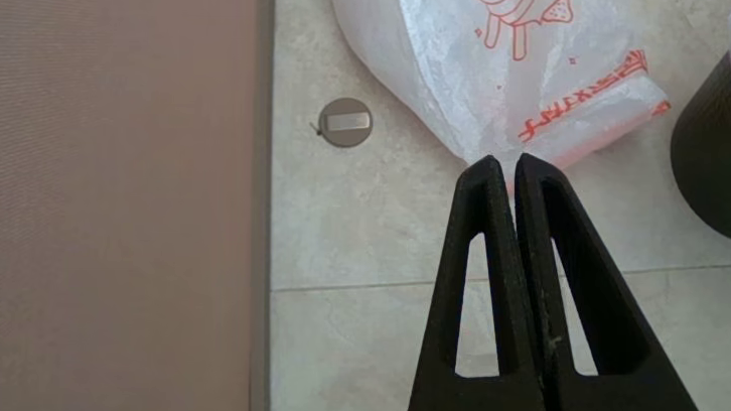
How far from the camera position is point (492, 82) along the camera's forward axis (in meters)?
0.657

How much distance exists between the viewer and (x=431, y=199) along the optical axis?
70.1cm

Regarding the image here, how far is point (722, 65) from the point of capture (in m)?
0.556

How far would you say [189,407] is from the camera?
485 mm

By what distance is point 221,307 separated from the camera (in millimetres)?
547

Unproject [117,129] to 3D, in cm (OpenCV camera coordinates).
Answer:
(-15.2, -4.7, 42.9)

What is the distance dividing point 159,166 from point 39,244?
13.0 cm

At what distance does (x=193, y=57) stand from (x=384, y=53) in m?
0.212

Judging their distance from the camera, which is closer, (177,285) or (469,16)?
(177,285)

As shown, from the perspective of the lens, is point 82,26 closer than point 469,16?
Yes

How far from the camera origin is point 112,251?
41.3 centimetres

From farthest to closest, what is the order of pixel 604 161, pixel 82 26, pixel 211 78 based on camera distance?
pixel 604 161
pixel 211 78
pixel 82 26

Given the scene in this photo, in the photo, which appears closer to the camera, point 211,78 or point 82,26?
point 82,26

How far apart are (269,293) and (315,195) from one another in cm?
11.4

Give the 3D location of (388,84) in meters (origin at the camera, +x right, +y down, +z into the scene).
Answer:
(0.026, -0.128, 0.693)

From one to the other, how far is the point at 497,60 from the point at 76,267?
1.467 feet

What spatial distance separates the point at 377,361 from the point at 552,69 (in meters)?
0.342

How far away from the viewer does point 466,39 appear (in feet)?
2.169

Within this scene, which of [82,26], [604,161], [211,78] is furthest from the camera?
[604,161]

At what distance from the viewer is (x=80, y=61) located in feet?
1.300

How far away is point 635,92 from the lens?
606 millimetres

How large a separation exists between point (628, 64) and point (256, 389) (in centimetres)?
47.4

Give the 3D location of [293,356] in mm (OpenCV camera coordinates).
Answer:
(-68, 148, 656)
